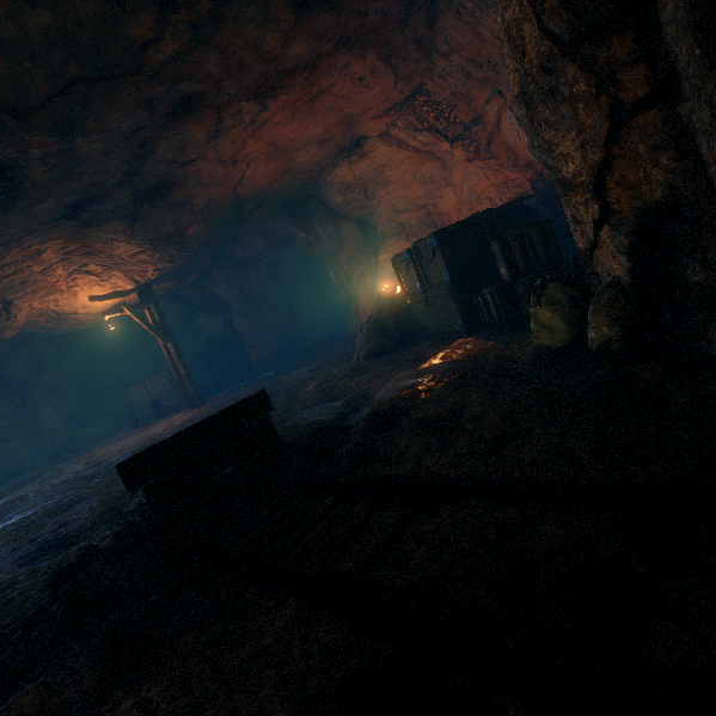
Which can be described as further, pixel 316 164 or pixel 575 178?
pixel 316 164

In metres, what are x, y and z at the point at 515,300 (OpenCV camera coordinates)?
(2.28, -0.84, 5.54)

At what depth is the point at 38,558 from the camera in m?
3.90

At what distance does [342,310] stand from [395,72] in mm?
15508

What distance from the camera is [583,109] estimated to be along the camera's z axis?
8.22ft

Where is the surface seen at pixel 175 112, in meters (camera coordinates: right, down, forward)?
(-2.82, -3.79, 5.80)

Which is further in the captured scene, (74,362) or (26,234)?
(74,362)

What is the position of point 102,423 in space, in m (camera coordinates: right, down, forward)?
(-12.28, 3.13, 18.29)

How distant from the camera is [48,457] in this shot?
657 inches

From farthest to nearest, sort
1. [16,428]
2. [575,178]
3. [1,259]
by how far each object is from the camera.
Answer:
[16,428] → [1,259] → [575,178]

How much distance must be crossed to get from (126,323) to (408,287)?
16.3m

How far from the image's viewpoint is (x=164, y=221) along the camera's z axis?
8.76 m

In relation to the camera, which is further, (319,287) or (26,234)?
(319,287)

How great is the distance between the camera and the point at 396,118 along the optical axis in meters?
8.75

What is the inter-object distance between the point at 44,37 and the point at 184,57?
4.83 feet

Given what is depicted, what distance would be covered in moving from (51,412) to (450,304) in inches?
754

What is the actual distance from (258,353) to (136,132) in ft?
38.3

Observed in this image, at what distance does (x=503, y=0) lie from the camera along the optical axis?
116 inches

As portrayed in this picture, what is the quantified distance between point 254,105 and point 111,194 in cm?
344

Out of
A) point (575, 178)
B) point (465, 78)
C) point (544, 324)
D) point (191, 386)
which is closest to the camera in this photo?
point (575, 178)

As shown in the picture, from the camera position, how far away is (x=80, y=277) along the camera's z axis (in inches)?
442

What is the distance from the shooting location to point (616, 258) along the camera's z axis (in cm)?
280

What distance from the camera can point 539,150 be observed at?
3.24 meters
